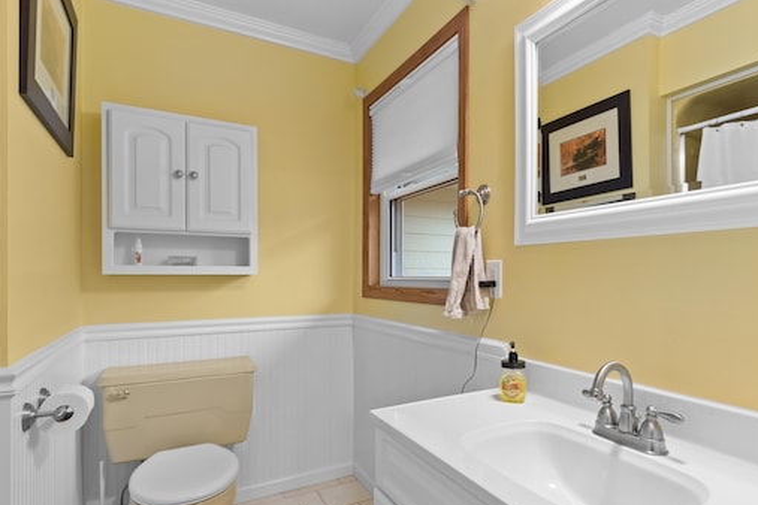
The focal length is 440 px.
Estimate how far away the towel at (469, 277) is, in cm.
150.8
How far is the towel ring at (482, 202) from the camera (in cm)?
155.3
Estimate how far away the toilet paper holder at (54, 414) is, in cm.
128.3
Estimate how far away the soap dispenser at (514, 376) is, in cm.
123.1
